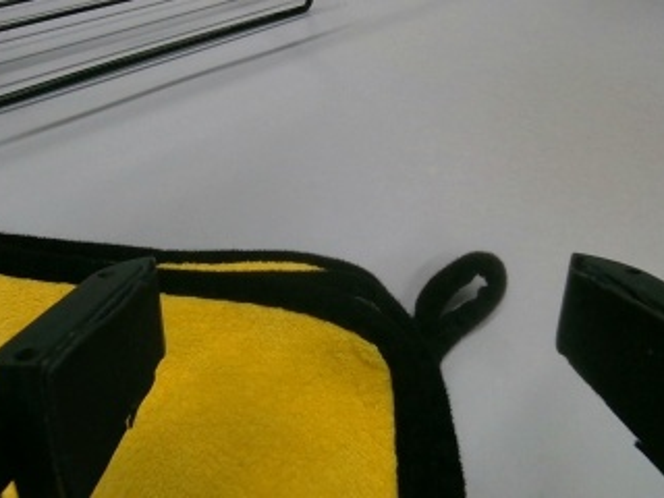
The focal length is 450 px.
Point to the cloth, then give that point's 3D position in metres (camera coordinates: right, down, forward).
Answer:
[268, 405], at (-0.019, 0.046, 0.131)

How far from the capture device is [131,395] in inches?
3.19

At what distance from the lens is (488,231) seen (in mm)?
198

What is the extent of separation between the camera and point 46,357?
59 mm

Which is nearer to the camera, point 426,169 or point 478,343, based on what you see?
point 478,343

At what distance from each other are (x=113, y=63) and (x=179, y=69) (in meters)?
0.034

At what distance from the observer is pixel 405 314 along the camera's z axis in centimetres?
16.5

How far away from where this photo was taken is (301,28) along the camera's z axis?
274mm

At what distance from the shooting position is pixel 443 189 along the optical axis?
209 millimetres

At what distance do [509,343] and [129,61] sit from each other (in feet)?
0.748

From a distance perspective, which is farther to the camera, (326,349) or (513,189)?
(513,189)

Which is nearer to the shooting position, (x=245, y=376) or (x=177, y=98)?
(x=245, y=376)

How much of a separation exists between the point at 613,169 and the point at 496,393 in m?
0.148

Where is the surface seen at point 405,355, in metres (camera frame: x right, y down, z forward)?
(0.024, 0.035, 0.147)

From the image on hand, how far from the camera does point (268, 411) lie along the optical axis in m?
0.130

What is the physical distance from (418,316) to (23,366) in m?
0.131

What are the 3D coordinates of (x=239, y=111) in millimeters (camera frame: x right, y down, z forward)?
(-46, -69, 222)

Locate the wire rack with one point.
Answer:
(81, 52)

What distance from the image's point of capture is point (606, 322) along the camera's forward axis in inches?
3.18
